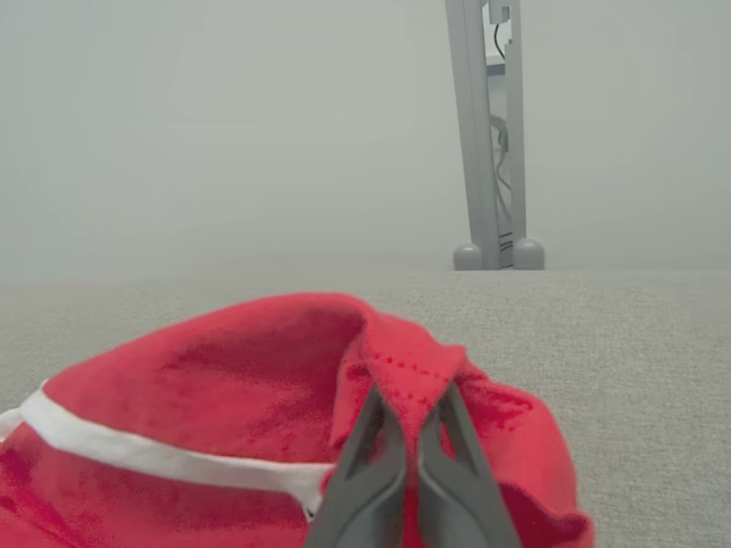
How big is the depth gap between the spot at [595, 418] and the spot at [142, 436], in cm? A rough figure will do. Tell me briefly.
11 cm, approximately.
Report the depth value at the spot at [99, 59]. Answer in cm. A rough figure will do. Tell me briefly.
Close to 77 cm.
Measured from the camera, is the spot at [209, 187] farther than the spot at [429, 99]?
Yes
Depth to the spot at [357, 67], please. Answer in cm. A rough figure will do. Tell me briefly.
Around 67 cm.
